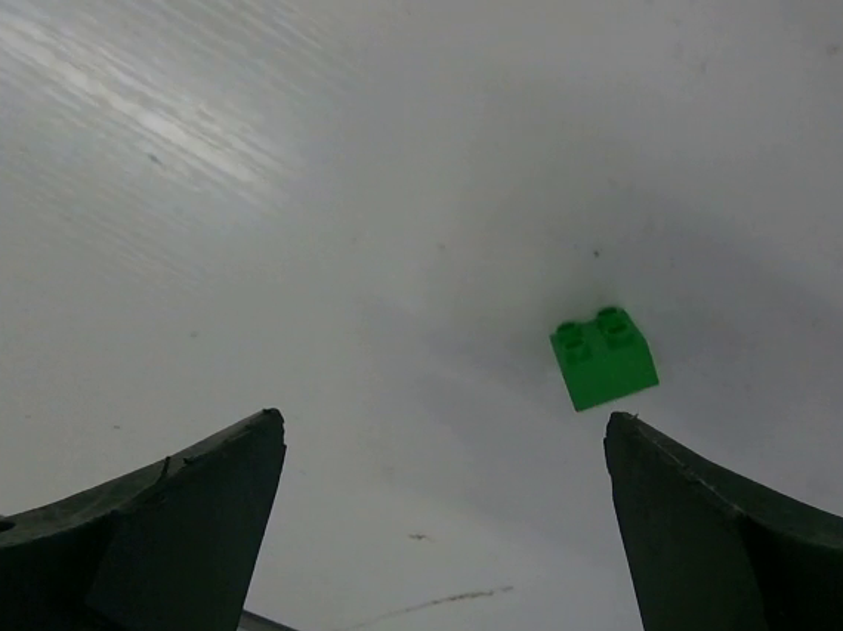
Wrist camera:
If someone blew on the green brick at <607, 358> from the side facing away from the middle of the photo, which way would it drift in the image, left or right? Left.
If the camera pans left, does the green brick at <607, 358> leave the frame earlier or later than whatever is at the centre right now? Earlier.
